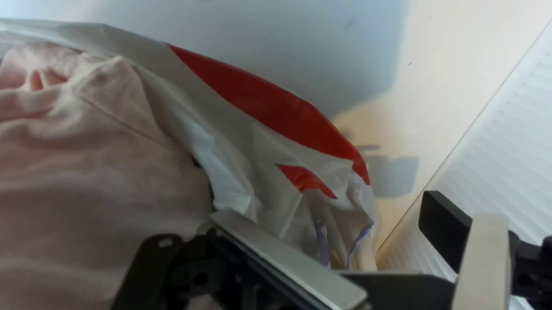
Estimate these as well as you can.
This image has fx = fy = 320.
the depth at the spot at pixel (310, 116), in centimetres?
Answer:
18.0
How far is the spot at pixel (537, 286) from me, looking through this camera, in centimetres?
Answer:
11.2
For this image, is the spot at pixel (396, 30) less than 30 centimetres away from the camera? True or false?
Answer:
true
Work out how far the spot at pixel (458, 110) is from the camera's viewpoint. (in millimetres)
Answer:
214
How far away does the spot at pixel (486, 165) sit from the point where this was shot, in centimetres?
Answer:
19.4
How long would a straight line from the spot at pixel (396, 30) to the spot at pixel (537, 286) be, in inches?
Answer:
5.9
